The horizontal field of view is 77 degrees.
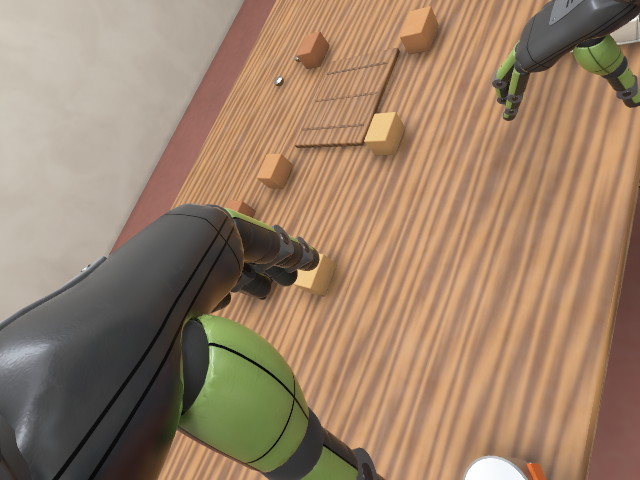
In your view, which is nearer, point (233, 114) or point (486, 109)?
point (486, 109)

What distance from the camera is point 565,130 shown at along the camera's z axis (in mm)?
621

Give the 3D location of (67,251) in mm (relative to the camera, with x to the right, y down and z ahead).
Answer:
(-1800, 82, 2847)

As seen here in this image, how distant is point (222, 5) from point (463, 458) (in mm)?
3989

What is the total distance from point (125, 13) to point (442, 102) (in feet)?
10.095

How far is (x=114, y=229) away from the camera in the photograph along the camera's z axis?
307.5 centimetres

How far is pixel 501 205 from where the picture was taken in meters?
0.627

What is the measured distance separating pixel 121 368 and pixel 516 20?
3.028ft

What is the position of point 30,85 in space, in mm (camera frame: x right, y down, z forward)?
(-1863, -994, 2570)

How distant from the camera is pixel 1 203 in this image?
2530 millimetres

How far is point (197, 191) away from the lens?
115.8 centimetres

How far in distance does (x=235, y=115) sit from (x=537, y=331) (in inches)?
40.06

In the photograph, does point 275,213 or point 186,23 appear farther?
point 186,23

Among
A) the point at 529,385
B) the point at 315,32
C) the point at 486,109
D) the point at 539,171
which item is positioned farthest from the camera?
the point at 315,32

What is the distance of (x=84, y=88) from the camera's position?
280.5cm

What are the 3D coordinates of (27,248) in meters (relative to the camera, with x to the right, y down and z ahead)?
(-1.951, 0.057, 2.664)

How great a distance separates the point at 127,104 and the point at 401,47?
108.12 inches

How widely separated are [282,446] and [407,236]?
61.7 cm

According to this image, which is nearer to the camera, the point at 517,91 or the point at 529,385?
the point at 517,91

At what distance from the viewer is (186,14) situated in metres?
3.306

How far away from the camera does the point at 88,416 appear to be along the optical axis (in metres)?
0.066

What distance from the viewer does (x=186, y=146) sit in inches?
122.44

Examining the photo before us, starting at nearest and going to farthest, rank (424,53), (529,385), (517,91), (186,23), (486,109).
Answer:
1. (517,91)
2. (529,385)
3. (486,109)
4. (424,53)
5. (186,23)
